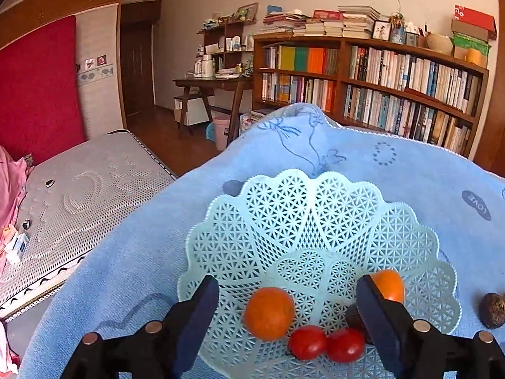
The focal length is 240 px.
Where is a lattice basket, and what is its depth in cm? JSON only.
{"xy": [304, 236], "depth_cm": 23.7}
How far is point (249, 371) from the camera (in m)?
0.12
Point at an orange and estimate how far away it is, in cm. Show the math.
Location: (269, 311)
Edges: (248, 302), (291, 324)
Size in pixels = √((291 − 248)² + (324 − 302)²) = 48 px
Actual size ≈ 3.2 cm
Distance from the camera = focal length × actual size / size in pixels = 240 × 3.2 / 48 = 16.0 cm
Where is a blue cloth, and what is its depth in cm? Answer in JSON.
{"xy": [134, 279], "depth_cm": 13.6}
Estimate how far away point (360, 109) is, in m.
1.27
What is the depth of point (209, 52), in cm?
208.0
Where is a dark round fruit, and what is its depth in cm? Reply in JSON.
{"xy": [353, 318], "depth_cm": 15.8}
